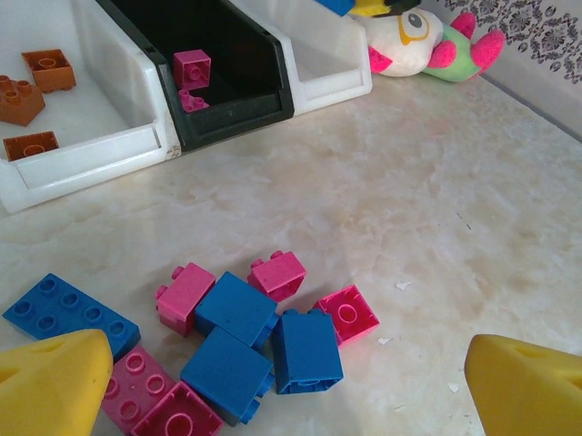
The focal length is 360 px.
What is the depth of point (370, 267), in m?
0.288
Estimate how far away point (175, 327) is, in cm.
21.7
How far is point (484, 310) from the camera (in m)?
0.287
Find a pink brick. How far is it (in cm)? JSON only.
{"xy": [140, 383], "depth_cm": 18.3}
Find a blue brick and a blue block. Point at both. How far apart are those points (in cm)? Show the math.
Blue brick: at (233, 306), depth ~ 20.9 cm
Blue block: at (306, 353), depth ~ 20.1 cm
Gap across the image ~ 4.9 cm
Depth gap = 20.9 - 20.1 = 0.8 cm
Total distance = sqrt(gap across the image**2 + depth gap**2) = sqrt(4.9**2 + 0.8**2) = 5.0 cm
